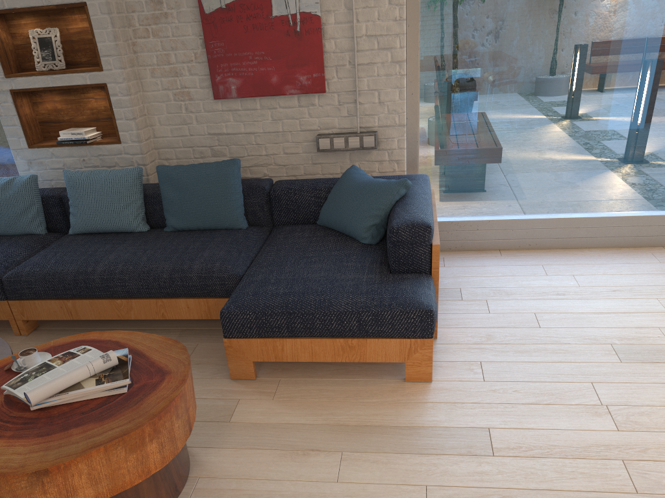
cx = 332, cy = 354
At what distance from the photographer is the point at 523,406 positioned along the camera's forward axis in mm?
2492

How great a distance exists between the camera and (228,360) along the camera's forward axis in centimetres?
278

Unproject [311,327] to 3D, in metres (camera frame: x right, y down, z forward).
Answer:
(-0.10, -0.13, 2.61)

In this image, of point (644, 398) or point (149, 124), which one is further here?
point (149, 124)

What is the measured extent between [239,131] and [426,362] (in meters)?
2.23

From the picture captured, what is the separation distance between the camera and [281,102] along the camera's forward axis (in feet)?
12.2

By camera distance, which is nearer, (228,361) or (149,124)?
(228,361)

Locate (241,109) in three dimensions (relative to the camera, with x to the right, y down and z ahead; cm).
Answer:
(-60, -163, 377)

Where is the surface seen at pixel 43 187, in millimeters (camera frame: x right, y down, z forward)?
(-2059, -1195, 4038)

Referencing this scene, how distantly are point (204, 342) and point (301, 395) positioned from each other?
0.82 m

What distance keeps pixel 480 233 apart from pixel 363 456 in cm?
236

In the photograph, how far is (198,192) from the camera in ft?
11.4

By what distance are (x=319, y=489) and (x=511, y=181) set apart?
275 cm

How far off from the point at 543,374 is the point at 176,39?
3.03 m

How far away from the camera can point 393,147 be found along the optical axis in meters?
3.77

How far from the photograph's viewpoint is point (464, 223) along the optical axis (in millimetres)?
4009

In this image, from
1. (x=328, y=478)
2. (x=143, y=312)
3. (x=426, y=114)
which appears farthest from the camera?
(x=426, y=114)

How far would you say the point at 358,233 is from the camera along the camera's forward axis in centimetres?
317

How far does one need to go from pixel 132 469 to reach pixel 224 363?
3.91ft

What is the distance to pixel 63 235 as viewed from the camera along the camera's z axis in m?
3.85

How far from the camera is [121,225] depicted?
11.8 ft

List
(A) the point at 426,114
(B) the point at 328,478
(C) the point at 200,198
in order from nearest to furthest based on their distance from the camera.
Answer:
(B) the point at 328,478, (C) the point at 200,198, (A) the point at 426,114

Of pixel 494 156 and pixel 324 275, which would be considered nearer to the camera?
pixel 324 275
